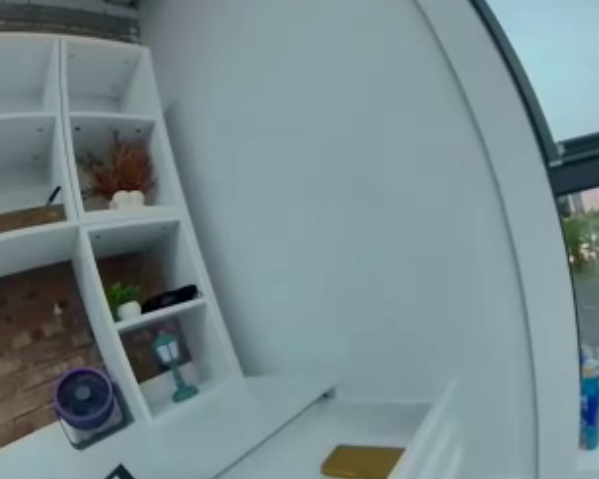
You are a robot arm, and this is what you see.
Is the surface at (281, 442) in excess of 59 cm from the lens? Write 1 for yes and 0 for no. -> 0
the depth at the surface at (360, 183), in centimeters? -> Approximately 67.6 cm.
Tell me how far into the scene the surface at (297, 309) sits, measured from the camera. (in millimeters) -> Approximately 777 mm.
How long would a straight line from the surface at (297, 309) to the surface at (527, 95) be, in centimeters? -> Approximately 85.2 cm.
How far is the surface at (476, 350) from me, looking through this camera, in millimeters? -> Approximately 524 mm.
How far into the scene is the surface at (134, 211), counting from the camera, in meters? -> Approximately 0.748 m.
